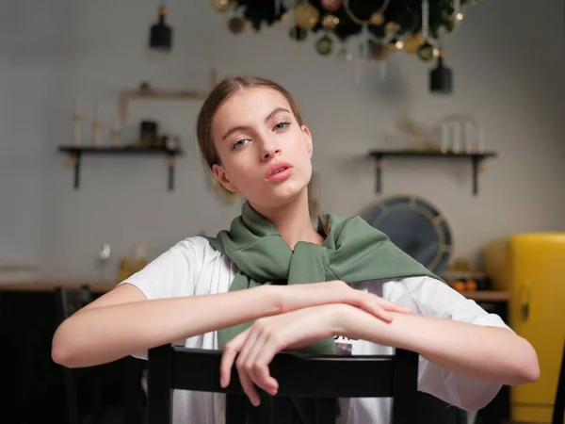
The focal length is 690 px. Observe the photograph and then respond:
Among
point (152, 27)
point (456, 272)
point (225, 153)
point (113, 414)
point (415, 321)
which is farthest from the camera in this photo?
point (456, 272)

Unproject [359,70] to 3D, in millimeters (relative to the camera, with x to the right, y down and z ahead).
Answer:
(491, -908, 4430)

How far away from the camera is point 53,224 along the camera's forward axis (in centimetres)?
445

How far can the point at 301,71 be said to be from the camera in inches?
175

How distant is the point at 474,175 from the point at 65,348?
3.72m

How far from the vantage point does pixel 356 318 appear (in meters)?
0.96

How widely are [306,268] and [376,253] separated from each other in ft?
0.50

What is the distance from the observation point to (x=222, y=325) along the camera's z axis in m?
1.03

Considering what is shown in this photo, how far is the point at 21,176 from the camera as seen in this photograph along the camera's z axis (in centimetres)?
446

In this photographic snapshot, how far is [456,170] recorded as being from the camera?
173 inches

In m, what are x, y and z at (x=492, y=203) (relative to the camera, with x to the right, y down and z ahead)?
(1.33, -0.06, 4.39)

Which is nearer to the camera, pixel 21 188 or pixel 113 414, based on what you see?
pixel 113 414

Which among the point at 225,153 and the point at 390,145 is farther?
the point at 390,145

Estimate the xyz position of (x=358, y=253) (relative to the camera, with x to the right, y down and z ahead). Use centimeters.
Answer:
(14, 8, 130)

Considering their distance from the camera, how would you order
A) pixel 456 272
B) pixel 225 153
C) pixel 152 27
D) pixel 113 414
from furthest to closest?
pixel 456 272
pixel 152 27
pixel 113 414
pixel 225 153

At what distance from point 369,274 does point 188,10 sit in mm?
3626

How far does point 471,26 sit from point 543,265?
1.70 m

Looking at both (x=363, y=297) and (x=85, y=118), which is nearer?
(x=363, y=297)

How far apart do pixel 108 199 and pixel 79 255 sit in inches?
16.0

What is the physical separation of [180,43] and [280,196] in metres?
3.47

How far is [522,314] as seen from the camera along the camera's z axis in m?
3.67

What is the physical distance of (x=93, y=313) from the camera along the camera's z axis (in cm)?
106

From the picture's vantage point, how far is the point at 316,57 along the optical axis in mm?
4469
